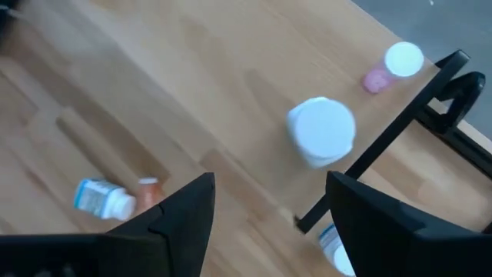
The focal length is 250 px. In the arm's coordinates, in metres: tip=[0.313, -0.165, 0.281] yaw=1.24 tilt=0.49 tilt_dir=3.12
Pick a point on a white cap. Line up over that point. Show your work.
White cap: at (403, 57)
Going straight down, the gripper lands at: (285, 173)
Gap right in the picture: about 0.089 m
Gap up in the picture: about 0.086 m
Picture right, in the arm's axes = (cos(yaw), sin(yaw)) = (cos(1.24), sin(1.24)) = (0.325, 0.946)
Picture up, in the arm's axes = (-sin(yaw), cos(yaw)) = (-0.946, 0.325)
Move = gap right * picture right + gap up * picture up = 0.089 * (0.325, 0.946) + 0.086 * (-0.946, 0.325) = (-0.052, 0.112) m
Goal = tip + move = (0.313, -0.165) + (-0.052, 0.112) = (0.261, -0.053) m
Distance to move = sqrt((-0.052)^2 + 0.112^2) = 0.123 m
Lined up before the move (within 0.02 m)? 0.123 >= 0.02, so no
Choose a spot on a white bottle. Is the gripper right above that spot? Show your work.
White bottle: at (103, 199)
Going straight down, the gripper lands at: (285, 173)
Gap right in the picture: about -0.283 m
Gap up in the picture: about -0.047 m
Picture right, in the arm's axes = (cos(yaw), sin(yaw)) = (cos(1.24), sin(1.24)) = (0.325, 0.946)
Picture up, in the arm's axes = (-sin(yaw), cos(yaw)) = (-0.946, 0.325)
Move = gap right * picture right + gap up * picture up = -0.283 * (0.325, 0.946) + (-0.047) * (-0.946, 0.325) = (-0.048, -0.283) m
Goal = tip + move = (0.313, -0.165) + (-0.048, -0.283) = (0.265, -0.448) m
Distance to move = sqrt((-0.048)^2 + (-0.283)^2) = 0.287 m
Lined up (within 0.02 m)? 0.287 >= 0.02, so no
